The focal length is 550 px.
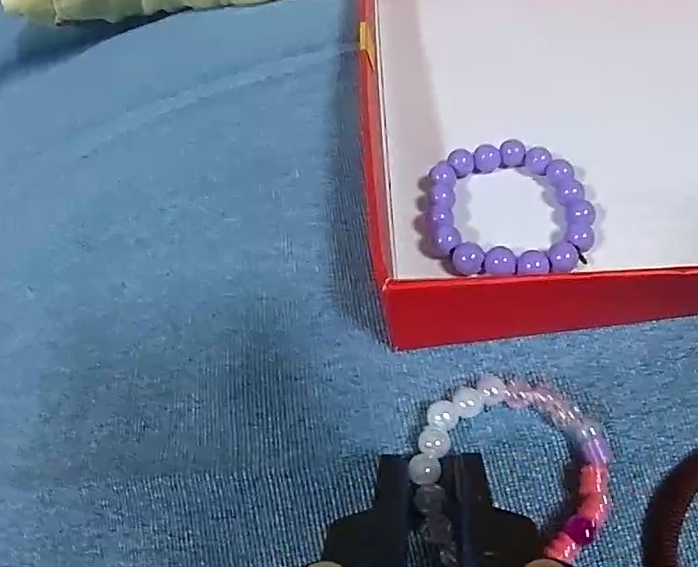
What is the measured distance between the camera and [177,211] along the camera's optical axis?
0.665 ft

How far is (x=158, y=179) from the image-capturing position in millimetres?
218

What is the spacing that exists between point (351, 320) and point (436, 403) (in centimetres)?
3.7

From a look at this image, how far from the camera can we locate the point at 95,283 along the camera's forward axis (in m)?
0.19

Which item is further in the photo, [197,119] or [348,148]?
[197,119]

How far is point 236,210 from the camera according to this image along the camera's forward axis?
19.7 cm

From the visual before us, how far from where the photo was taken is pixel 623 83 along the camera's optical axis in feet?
0.66

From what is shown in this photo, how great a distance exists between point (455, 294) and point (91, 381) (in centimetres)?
11.9

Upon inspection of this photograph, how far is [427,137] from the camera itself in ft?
0.65

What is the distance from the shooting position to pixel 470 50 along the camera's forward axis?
0.757 feet

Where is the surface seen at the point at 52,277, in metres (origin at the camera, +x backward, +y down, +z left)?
(-0.196, -0.005, 0.120)

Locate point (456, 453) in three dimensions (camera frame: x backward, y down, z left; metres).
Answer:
(-0.129, 0.042, -0.026)

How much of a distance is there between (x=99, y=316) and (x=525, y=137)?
0.17m

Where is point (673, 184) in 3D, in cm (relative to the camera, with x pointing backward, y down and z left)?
(-16.4, -3.7, -11.2)

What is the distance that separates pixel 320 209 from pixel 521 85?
0.330 ft

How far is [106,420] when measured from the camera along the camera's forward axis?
15.3 centimetres

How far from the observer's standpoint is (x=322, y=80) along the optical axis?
24.3 cm

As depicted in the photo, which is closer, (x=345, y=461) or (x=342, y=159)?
(x=345, y=461)

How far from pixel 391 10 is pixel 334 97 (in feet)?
0.27

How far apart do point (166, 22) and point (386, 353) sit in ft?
1.01

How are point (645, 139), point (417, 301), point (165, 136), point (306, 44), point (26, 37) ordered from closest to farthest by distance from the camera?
point (417, 301) → point (645, 139) → point (165, 136) → point (306, 44) → point (26, 37)

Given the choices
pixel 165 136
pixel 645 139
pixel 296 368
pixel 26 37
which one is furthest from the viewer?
pixel 26 37

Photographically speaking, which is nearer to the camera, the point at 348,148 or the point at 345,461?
the point at 345,461
